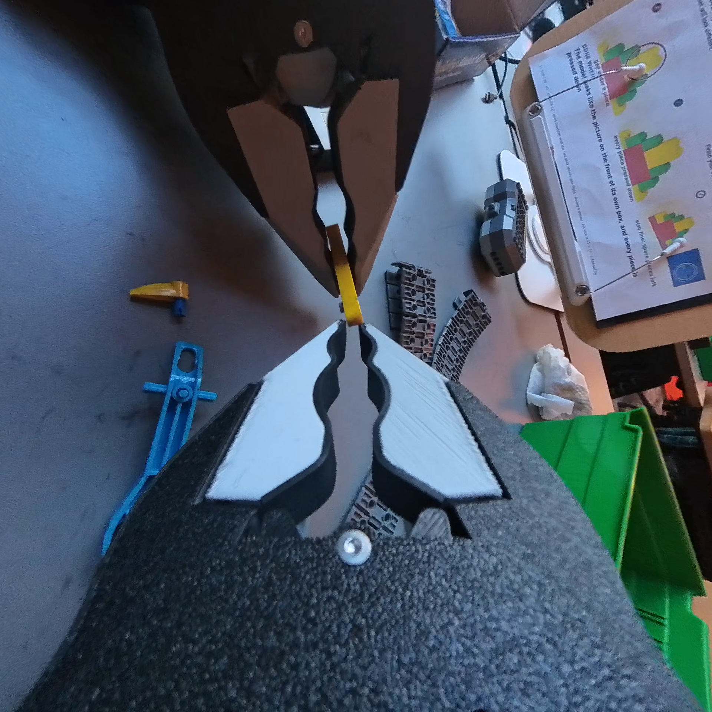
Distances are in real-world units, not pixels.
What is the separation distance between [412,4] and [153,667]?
17.1 cm

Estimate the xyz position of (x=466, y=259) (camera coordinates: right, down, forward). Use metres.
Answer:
(0.119, -0.105, 0.322)

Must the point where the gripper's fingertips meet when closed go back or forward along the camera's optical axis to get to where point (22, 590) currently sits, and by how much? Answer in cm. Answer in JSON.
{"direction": "back", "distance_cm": 5.1}

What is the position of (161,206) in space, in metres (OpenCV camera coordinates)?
(-0.097, -0.074, 0.149)

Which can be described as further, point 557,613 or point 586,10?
point 586,10

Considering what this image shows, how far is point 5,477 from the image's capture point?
0.104 meters

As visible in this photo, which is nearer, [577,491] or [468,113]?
[577,491]

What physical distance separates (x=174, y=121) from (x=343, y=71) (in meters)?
0.102

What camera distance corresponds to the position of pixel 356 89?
0.111m

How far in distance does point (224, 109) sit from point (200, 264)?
7.1cm

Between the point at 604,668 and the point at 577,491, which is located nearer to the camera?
the point at 604,668

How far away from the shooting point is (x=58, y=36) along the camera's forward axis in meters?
0.134

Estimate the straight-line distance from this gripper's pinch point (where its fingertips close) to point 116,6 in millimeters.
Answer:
203

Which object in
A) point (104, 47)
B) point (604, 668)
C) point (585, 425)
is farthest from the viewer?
point (585, 425)

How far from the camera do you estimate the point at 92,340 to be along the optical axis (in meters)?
0.124

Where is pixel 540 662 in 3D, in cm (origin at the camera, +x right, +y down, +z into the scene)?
(2.5, 4.1, 4.0)

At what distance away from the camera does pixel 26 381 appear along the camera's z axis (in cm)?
11.1

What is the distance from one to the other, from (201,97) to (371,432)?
186 mm

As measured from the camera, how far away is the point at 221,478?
67mm

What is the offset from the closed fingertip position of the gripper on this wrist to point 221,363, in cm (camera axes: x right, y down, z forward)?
(-6.9, 1.8, 0.1)

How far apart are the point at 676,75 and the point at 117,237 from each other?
1.557 ft

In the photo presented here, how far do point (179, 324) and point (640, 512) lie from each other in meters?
0.437

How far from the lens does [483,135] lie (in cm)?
40.5

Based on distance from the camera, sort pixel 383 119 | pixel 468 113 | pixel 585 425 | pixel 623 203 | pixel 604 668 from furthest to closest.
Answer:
pixel 468 113 → pixel 623 203 → pixel 585 425 → pixel 383 119 → pixel 604 668

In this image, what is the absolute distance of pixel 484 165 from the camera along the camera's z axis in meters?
0.392

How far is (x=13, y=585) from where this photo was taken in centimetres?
10.1

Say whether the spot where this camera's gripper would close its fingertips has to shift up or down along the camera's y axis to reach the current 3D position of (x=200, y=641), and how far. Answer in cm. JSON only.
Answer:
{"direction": "down", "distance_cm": 5.4}
